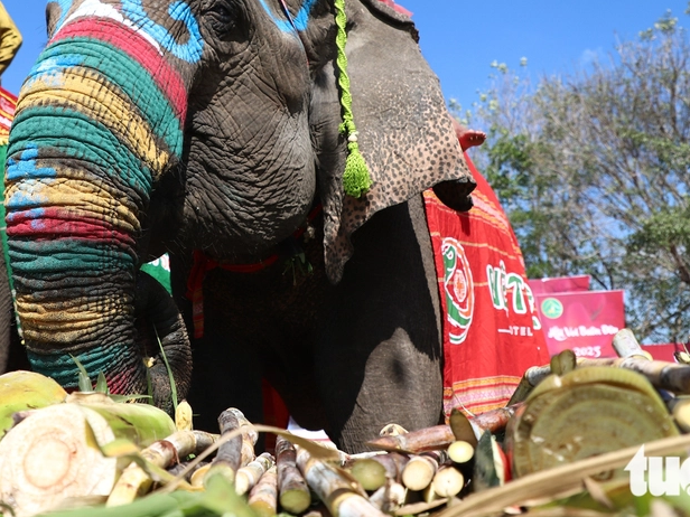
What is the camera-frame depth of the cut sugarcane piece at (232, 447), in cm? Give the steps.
Edge pixels: (240, 411), (229, 482)
Actual size parallel to the image plane ≈ 11.8 cm
Apparent size = sqrt((240 - 229)^2 + (482 - 411)^2) = 72 px
Focal length ≈ 950 px
Depth = focal length * actual size / apparent size = 950 * 11.8 / 72 = 155.7 cm
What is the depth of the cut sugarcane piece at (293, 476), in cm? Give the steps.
Edge pixels: (288, 440), (294, 514)
Actual size parallel to the image plane ≈ 10.7 cm
Apparent size = sqrt((294 - 288)^2 + (514 - 440)^2) = 74 px
Depth = focal length * actual size / apparent size = 950 * 10.7 / 74 = 137.4 cm
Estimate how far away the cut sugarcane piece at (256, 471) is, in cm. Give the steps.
Edge pixels: (271, 454), (235, 491)
Actual size parallel to the image plane ≈ 8.0 cm
Apparent size = sqrt((271 - 235)^2 + (491 - 454)^2) = 52 px
Depth = focal length * actual size / apparent size = 950 * 8.0 / 52 = 146.2 cm
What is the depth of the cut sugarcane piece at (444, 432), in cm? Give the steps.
Edge pixels: (367, 444), (523, 407)
Actual size parallel to the image plane ≈ 25.5 cm
Apparent size = sqrt((523 - 367)^2 + (444 - 407)^2) = 160 px
Depth = focal length * actual size / apparent size = 950 * 25.5 / 160 = 151.4 cm
